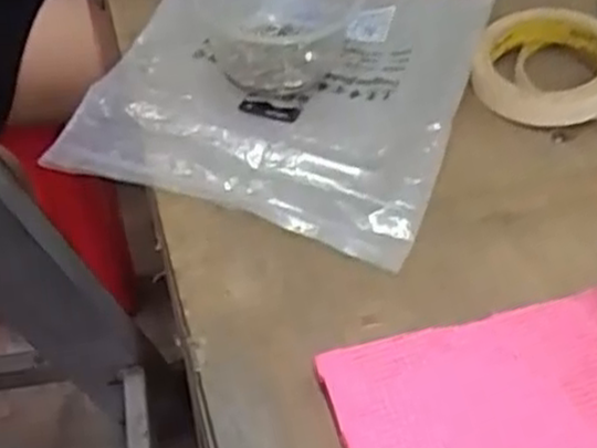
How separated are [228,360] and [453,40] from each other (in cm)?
28.1

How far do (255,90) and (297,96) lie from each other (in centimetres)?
2.9

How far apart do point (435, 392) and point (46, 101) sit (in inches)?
29.90

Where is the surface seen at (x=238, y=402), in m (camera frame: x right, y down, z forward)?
(-0.031, 0.090, 0.430)

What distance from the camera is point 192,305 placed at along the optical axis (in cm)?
46.6

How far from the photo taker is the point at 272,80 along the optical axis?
0.570m

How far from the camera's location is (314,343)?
0.448m

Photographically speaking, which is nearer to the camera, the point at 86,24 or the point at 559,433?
the point at 559,433

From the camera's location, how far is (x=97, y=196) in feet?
4.442

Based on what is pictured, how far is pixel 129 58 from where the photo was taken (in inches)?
23.25

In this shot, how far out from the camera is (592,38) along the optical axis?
584 mm

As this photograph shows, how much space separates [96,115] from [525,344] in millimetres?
306

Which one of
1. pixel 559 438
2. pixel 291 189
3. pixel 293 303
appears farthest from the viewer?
pixel 291 189

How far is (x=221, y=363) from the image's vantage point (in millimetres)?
444

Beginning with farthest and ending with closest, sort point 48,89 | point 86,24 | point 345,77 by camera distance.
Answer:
1. point 48,89
2. point 86,24
3. point 345,77

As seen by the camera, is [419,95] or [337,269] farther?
[419,95]

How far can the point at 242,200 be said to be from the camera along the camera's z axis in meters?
0.510

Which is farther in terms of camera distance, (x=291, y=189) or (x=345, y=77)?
(x=345, y=77)

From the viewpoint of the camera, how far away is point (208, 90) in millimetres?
580

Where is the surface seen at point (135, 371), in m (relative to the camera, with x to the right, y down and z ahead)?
(-0.201, 0.181, 1.046)

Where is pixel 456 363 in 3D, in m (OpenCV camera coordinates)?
(0.079, 0.070, 0.428)

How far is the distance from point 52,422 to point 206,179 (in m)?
0.757

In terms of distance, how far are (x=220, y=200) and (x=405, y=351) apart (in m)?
0.149
